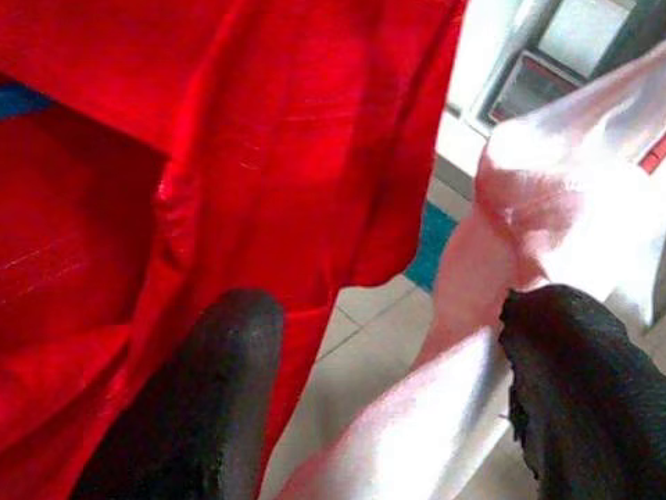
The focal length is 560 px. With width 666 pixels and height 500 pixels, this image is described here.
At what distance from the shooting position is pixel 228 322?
8.5cm

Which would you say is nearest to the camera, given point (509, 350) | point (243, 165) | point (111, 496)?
point (111, 496)

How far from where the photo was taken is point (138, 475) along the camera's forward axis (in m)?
0.060

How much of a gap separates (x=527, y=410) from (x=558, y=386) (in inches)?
0.52

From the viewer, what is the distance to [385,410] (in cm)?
10.2

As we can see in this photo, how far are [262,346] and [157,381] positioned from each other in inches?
0.71

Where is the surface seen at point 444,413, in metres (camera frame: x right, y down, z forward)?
(0.020, 0.029, 0.100)

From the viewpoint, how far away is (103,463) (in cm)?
6.3

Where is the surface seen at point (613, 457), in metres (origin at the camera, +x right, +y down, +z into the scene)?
(0.032, 0.023, 0.062)

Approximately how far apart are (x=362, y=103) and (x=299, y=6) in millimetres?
77

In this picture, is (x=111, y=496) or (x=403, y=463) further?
(x=403, y=463)

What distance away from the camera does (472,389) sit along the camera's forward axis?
10.1cm

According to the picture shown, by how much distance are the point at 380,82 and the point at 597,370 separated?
20.9 centimetres

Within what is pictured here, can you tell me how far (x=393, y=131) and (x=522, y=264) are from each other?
0.590 feet

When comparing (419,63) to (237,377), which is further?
(419,63)

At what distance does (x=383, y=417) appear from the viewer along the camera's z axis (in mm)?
101

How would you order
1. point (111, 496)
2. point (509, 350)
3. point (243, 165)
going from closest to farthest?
1. point (111, 496)
2. point (509, 350)
3. point (243, 165)

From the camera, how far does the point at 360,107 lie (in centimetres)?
25.4

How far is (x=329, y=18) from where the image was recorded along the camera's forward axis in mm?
205

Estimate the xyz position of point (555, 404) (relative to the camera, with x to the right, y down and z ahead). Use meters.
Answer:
(0.031, 0.022, 0.078)

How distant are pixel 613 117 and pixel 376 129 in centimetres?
13.2

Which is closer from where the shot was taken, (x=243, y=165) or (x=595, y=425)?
(x=595, y=425)

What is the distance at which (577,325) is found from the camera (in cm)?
8.1
